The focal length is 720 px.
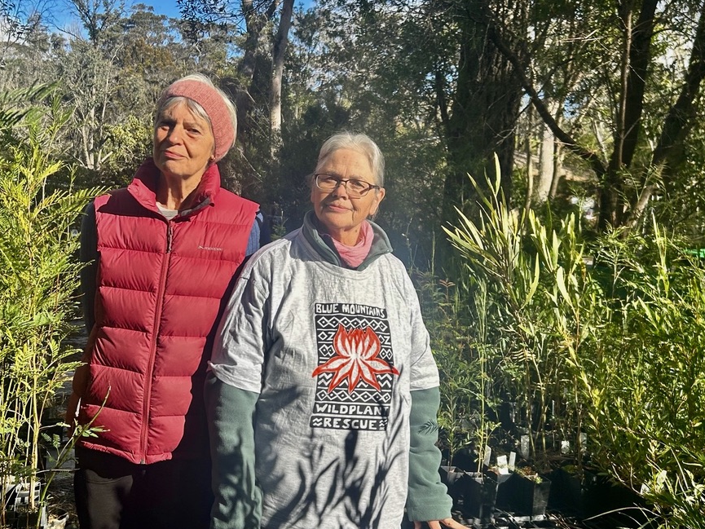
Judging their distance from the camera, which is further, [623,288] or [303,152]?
[303,152]

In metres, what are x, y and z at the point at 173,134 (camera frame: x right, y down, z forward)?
(-0.43, -0.31, 1.72)

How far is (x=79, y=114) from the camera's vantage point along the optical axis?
77.1ft

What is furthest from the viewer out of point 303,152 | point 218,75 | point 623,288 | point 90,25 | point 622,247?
point 90,25

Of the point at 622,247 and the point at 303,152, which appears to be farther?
the point at 303,152

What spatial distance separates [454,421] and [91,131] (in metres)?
25.5

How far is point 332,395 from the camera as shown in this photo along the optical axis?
5.11 feet

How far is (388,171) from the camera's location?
21.2 ft

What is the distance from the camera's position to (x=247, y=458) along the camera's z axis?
151 centimetres

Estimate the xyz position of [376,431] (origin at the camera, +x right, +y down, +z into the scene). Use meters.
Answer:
(0.05, 0.37, 1.60)

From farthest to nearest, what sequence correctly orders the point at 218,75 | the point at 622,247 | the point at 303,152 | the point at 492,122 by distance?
the point at 218,75, the point at 303,152, the point at 492,122, the point at 622,247

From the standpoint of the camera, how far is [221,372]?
59.9 inches

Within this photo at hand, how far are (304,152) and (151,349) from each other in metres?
8.11

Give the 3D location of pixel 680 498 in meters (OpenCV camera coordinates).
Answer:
(0.79, 0.57, 1.74)

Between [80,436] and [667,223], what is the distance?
3.47 meters

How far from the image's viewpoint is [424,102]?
6.02m

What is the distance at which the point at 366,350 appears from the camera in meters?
1.59

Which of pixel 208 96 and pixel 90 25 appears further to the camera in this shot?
pixel 90 25

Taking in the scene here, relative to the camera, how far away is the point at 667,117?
4569mm

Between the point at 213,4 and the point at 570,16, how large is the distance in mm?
3967

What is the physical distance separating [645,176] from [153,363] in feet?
11.9

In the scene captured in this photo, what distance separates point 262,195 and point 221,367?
851 centimetres

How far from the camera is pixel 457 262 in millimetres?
4398
